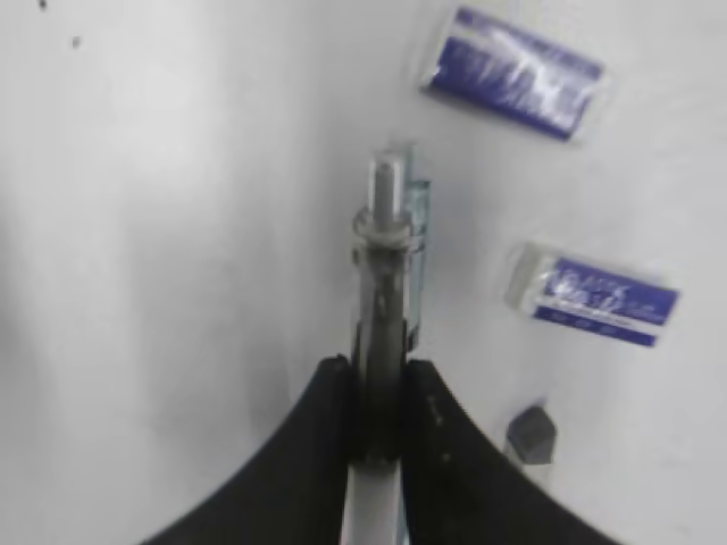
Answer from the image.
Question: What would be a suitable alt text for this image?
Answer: A blurry close-up of dark gripper jaws around a slender object, with small blue-and-white items lying nearby.

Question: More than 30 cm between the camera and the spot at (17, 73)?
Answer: no

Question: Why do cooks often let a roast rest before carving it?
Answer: Resting helps the meat hold on to its juices, so less liquid runs out when it is cut.

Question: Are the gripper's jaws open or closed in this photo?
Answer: Closed, or nearly so

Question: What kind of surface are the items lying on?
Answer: They are lying on a plain, pale white or light grey surface.

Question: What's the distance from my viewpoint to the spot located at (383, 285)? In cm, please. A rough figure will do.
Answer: approximately 10 cm

